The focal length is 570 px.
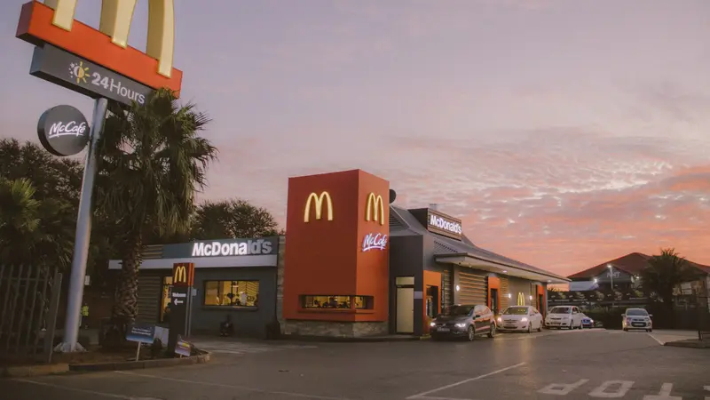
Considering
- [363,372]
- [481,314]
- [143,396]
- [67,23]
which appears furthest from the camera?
[481,314]

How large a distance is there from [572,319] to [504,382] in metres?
29.6

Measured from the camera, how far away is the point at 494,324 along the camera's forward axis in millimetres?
27234

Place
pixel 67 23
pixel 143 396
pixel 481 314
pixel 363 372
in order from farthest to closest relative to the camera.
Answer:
pixel 481 314 > pixel 67 23 > pixel 363 372 > pixel 143 396

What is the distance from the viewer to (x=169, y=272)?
32.9m

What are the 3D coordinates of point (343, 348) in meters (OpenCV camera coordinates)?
(-0.44, 5.40, 20.84)

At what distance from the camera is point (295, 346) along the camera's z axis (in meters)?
21.9

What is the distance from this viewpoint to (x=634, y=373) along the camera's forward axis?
12.3m

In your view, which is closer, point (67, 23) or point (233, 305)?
point (67, 23)

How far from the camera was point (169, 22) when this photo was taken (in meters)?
18.5

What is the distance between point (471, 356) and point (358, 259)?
9271 millimetres

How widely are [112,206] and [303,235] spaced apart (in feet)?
38.5

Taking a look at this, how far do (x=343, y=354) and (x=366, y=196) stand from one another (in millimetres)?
9753

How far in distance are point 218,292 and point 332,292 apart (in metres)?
7.74

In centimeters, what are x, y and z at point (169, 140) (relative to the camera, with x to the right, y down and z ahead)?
(-545, -175, 1670)

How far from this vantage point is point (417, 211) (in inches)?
1340

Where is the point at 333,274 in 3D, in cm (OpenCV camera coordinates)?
(-98, 333, 2559)

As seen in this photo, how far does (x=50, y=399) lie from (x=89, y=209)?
8.28 metres

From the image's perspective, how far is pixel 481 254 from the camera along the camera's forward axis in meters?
32.8

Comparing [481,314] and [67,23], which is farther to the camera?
[481,314]

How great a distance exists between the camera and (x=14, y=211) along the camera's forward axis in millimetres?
15680

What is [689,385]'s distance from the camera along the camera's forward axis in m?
10.4

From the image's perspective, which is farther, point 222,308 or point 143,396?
point 222,308
